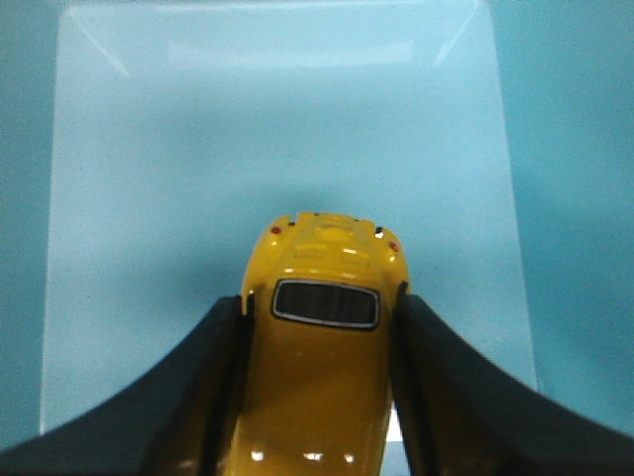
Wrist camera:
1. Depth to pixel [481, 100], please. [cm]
24.8
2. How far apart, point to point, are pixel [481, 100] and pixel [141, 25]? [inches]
7.0
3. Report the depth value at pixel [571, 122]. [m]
0.197
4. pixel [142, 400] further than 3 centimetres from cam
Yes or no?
Yes.
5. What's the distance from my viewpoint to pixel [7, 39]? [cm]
19.4
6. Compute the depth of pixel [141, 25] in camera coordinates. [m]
0.250
